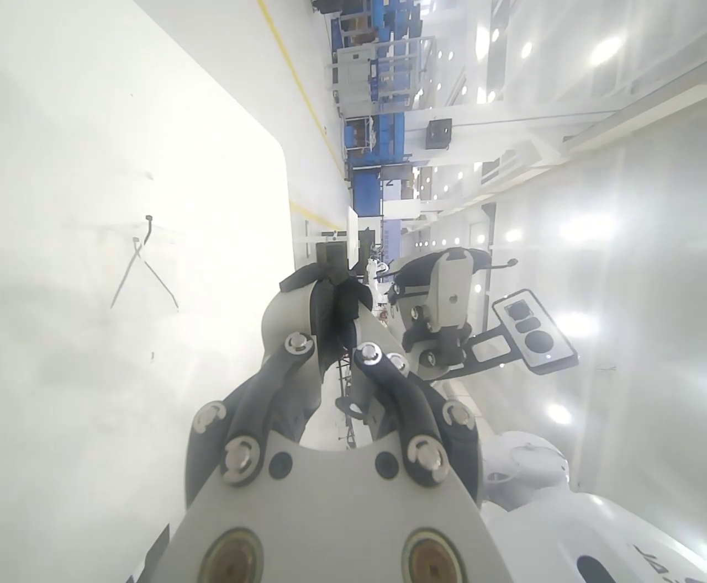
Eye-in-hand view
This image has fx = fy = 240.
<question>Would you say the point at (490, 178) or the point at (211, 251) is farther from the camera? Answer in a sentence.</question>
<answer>Looking at the point at (490, 178) and the point at (211, 251), the one further back is the point at (490, 178).</answer>
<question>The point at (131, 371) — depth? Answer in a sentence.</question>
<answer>The z-distance from the camera to the point at (131, 371) is 0.26 meters.</answer>
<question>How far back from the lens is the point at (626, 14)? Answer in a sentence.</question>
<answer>The camera is separated from the point at (626, 14) by 3.35 meters.</answer>
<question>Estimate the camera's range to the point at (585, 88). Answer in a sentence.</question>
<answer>Relative to the camera, the point at (585, 88) sits at a depth of 3.88 meters.</answer>
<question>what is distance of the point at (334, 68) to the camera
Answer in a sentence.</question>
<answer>Looking through the camera, the point at (334, 68) is about 4.55 meters away.</answer>
